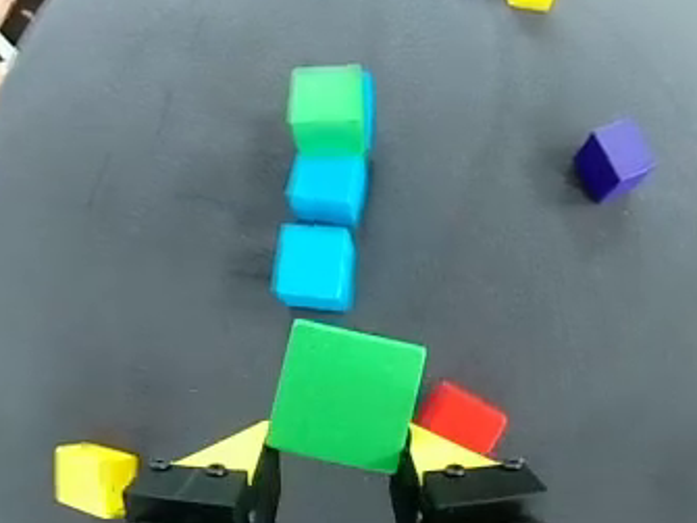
Question: How wide is the green cube at pixel (348, 386), so I know how far to open the claw? Round it.
Answer: 0.03 m

Question: Let me know whether the end blue cube at pixel (317, 253) exceeds 0.02 m in width. Yes or no?
Answer: yes

Question: Between the end blue cube at pixel (317, 253) and the green cube at pixel (348, 386), what's the distance? Round it.
Answer: 0.10 m

